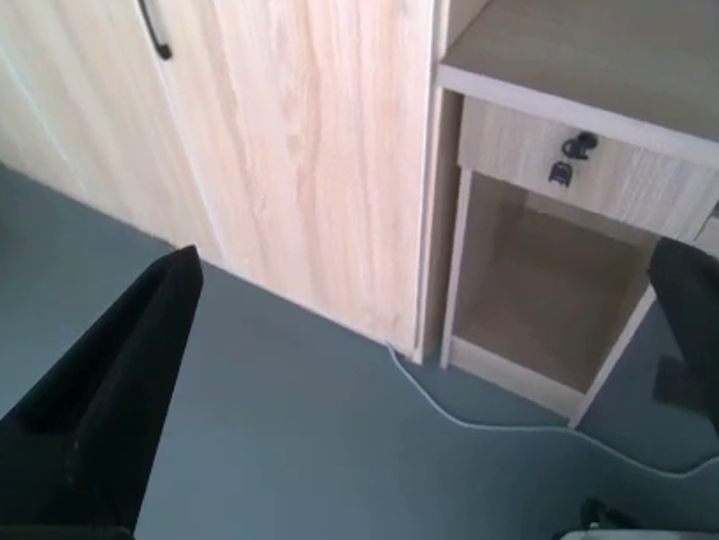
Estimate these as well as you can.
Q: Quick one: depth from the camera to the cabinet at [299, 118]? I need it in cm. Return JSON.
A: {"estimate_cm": 80.3}
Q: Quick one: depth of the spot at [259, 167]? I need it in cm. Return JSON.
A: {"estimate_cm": 92.2}
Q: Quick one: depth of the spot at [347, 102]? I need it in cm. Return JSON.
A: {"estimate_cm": 74.4}
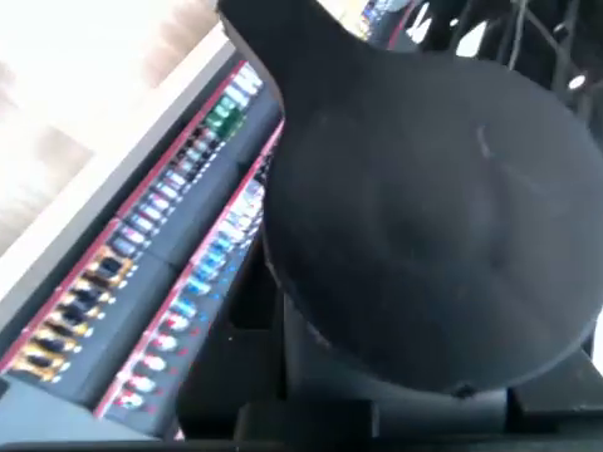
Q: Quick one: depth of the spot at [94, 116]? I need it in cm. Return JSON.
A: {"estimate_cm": 67.6}
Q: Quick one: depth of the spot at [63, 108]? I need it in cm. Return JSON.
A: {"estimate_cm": 65.7}
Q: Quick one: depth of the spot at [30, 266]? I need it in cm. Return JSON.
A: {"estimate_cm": 44.6}
